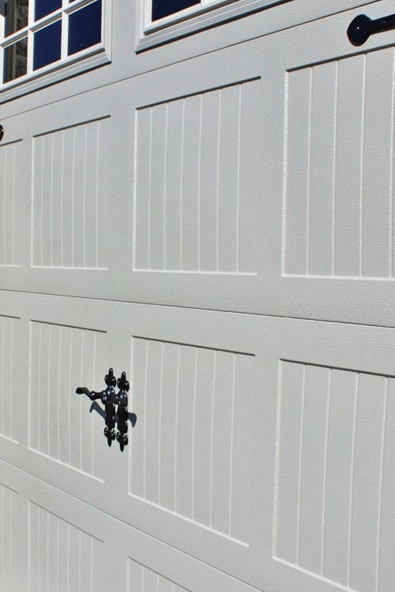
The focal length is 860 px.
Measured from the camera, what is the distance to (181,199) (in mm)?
2753

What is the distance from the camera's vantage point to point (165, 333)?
2.82 m

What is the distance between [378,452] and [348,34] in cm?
102

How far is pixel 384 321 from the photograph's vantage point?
2.07 meters

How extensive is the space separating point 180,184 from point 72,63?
0.98 m

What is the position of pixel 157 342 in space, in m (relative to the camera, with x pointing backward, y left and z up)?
(-2.86, 0.14, -0.16)

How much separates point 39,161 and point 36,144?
8 centimetres

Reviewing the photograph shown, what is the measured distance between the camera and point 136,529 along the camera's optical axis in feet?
9.73

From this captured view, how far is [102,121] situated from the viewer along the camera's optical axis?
3.19m

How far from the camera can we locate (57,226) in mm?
3501

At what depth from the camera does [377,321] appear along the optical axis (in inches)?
82.1

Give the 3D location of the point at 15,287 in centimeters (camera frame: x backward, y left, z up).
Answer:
(-386, 83, 4)

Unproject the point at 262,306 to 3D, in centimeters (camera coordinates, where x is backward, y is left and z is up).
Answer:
(-242, -18, -3)

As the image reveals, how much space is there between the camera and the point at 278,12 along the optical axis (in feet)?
7.80

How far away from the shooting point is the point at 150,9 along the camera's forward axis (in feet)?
9.64
